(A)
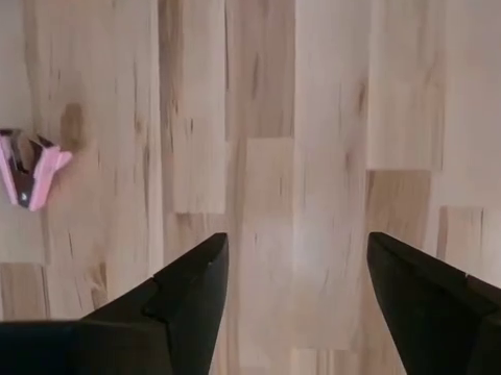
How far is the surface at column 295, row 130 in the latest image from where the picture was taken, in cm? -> 20.9 cm
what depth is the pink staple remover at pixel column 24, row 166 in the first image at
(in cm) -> 23.7 cm
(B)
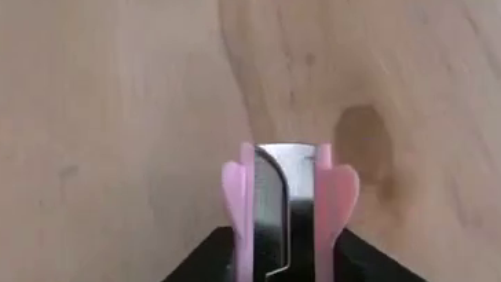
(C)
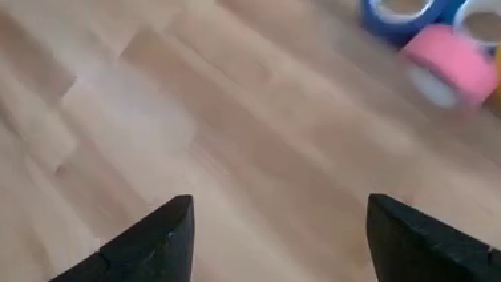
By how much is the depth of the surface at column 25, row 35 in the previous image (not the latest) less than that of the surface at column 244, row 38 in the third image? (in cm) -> 23.2 cm
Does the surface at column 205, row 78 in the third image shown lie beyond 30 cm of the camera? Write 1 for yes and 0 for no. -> 1
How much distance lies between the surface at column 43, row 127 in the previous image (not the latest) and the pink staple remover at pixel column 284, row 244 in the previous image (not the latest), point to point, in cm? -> 7.7 cm
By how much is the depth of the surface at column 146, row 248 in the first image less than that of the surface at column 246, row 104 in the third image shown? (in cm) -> 12.1 cm
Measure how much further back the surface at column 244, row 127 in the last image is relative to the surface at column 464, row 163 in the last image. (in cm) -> 5.3 cm
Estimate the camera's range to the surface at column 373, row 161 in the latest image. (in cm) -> 31.8 cm
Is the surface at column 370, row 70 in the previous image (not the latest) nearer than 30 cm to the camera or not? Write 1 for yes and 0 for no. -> 1
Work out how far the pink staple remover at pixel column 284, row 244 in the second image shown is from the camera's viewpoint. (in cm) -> 9.7 cm
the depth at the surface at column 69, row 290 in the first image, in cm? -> 25.4 cm
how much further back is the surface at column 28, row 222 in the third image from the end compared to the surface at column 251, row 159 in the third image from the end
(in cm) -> 3.9 cm
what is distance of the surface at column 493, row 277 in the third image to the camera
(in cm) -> 6.5 cm
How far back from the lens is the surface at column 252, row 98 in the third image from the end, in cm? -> 21.2 cm
